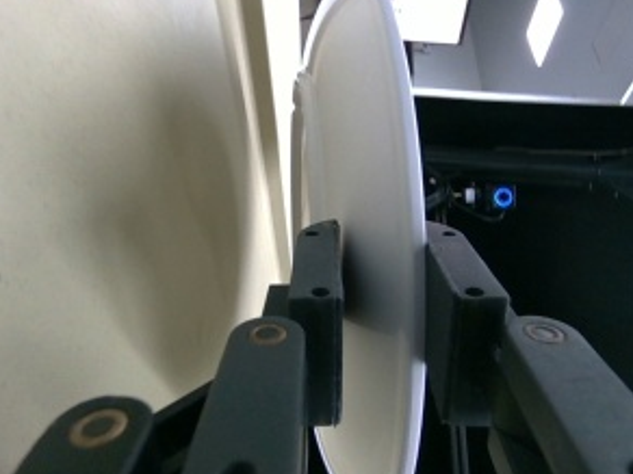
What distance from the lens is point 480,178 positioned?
1.510 metres

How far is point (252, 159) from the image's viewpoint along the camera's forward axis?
29.5 cm

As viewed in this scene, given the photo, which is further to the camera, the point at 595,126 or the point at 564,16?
the point at 564,16

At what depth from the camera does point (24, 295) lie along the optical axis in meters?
0.093

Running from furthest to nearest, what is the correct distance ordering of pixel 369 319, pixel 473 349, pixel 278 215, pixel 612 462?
1. pixel 278 215
2. pixel 369 319
3. pixel 473 349
4. pixel 612 462

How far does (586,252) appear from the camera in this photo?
1.506 m

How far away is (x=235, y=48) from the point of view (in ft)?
0.751

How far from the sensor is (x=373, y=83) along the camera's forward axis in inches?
4.06

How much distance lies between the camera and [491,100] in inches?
56.84

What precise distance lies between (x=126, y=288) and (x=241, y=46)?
0.482 ft

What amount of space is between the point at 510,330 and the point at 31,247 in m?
0.089

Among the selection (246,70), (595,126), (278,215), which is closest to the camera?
(246,70)

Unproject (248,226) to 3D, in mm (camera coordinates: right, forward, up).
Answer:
(-42, 299, 7)

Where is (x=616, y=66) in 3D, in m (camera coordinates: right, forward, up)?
(1.848, 2.776, 1.053)

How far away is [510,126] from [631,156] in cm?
42.6

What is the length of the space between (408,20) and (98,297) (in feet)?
6.617

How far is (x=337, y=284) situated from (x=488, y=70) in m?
4.862

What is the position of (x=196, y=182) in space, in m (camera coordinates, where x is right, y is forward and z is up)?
(-0.048, 0.193, 0.022)

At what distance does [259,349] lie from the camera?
0.067 meters

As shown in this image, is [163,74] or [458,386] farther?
[163,74]

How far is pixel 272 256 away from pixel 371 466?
300 mm

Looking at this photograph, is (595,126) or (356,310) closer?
(356,310)

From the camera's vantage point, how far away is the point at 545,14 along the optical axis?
3725mm
